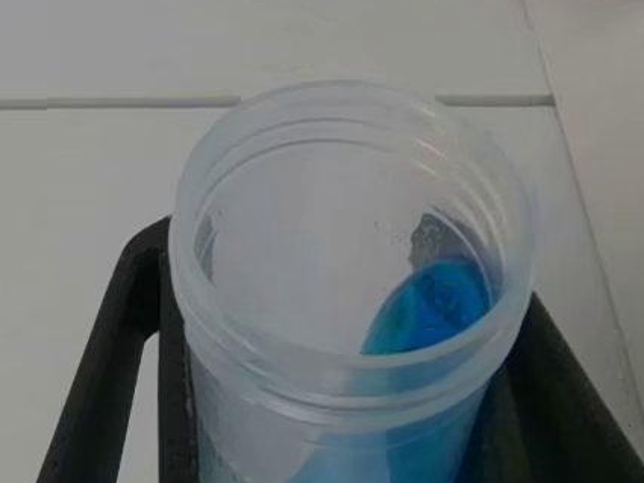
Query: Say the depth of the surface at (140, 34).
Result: 41.9 centimetres
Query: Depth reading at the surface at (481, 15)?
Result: 46.0 centimetres
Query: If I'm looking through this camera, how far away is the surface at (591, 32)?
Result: 41.1 centimetres
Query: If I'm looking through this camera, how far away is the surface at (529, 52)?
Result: 45.3 centimetres
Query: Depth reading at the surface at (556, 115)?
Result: 43.9 centimetres
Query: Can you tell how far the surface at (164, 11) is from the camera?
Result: 42.8 centimetres
